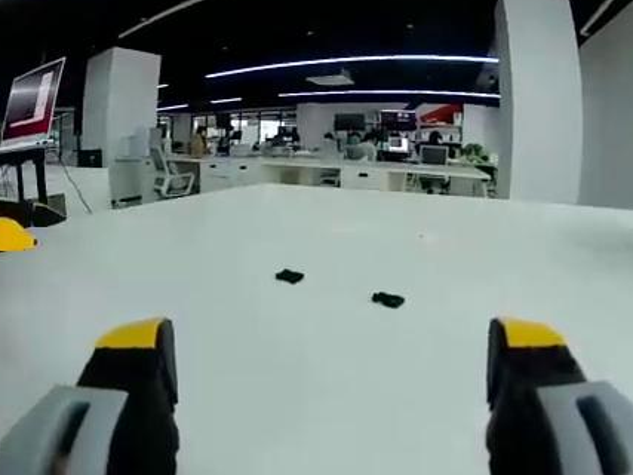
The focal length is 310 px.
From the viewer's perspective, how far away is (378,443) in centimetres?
14.5

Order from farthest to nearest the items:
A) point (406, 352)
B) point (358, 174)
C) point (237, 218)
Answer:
1. point (358, 174)
2. point (237, 218)
3. point (406, 352)

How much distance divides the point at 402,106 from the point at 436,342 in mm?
4676

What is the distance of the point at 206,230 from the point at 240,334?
342 millimetres

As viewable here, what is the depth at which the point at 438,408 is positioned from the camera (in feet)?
0.540

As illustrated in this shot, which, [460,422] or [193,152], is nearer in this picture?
[460,422]

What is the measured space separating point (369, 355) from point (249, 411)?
0.102 meters

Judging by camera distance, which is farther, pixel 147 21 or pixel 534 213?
pixel 147 21

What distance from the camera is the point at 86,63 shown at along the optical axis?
3.736 metres

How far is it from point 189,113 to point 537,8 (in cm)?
524.8

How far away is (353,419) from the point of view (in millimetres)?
164

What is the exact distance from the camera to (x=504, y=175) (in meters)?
2.208

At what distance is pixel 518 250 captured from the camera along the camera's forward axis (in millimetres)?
434

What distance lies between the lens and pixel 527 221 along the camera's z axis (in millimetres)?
610

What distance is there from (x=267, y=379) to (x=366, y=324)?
10.9 cm

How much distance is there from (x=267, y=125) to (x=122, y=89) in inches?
96.65

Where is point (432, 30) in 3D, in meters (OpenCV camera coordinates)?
(1.414, -2.474, 2.968)

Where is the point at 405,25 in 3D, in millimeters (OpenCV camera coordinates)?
(1067, -2501, 2978)

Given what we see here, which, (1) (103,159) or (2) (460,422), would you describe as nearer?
(2) (460,422)

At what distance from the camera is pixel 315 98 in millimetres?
4345

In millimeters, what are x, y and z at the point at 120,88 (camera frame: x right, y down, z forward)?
(-3062, -2129, 3663)

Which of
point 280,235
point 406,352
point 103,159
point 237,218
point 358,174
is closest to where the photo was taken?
point 406,352

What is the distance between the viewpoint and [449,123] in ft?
13.529
